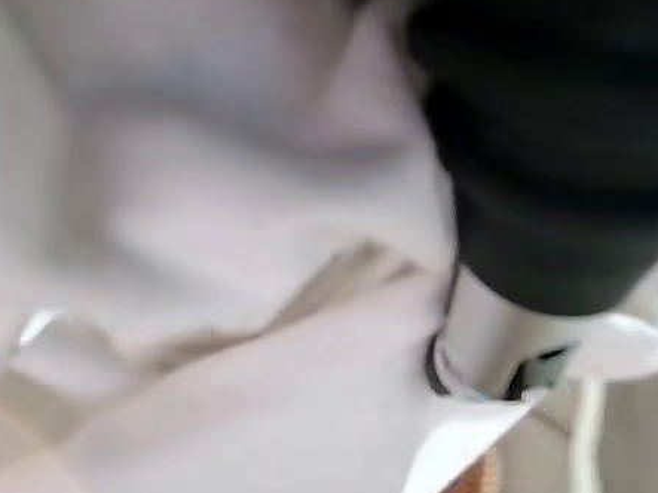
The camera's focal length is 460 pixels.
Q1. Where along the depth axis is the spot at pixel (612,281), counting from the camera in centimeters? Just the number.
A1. 7.3

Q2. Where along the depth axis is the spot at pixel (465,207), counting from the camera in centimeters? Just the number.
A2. 8.2

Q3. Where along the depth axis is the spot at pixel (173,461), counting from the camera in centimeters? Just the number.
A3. 8.4

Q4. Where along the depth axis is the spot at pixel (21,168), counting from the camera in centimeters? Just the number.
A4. 8.9

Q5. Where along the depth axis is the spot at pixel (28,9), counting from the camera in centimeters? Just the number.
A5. 8.6

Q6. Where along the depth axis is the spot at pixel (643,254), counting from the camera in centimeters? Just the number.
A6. 6.8

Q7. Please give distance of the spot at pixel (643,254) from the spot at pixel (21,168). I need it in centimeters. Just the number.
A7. 10.6

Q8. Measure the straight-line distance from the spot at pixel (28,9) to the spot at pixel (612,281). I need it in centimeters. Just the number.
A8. 10.8

